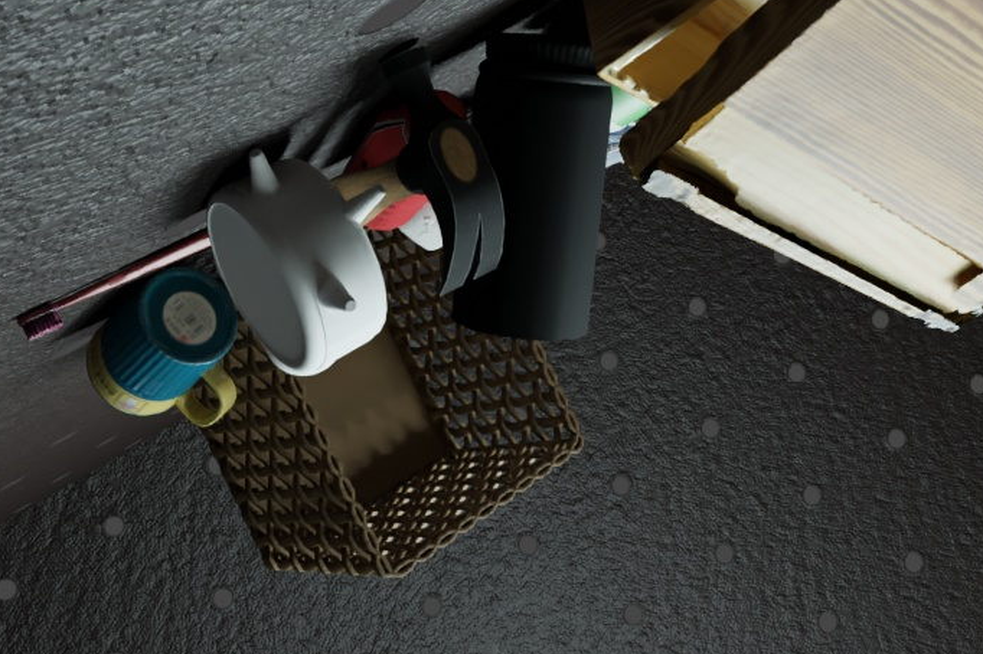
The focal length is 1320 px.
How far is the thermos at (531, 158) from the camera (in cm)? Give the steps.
Edges: (565, 20), (531, 341)
Actual size across the line of sight ≈ 20.0 cm
Size in the image = √((565 − 531)² + (341 − 20)²) = 323 px
Depth = focal length × actual size / size in the image = 1320 × 20.0 / 323 = 81.7 cm
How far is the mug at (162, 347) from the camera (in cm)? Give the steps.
Edges: (196, 268), (196, 425)
Actual size across the line of sight ≈ 11.8 cm
Size in the image = 425 − 268 = 157 px
Depth = focal length × actual size / size in the image = 1320 × 11.8 / 157 = 99.2 cm
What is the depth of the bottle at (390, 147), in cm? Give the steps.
Edges: (439, 90), (375, 231)
Actual size across the line of sight ≈ 10.3 cm
Size in the image = √((439 − 375)² + (231 − 90)²) = 155 px
Depth = focal length × actual size / size in the image = 1320 × 10.3 / 155 = 87.7 cm
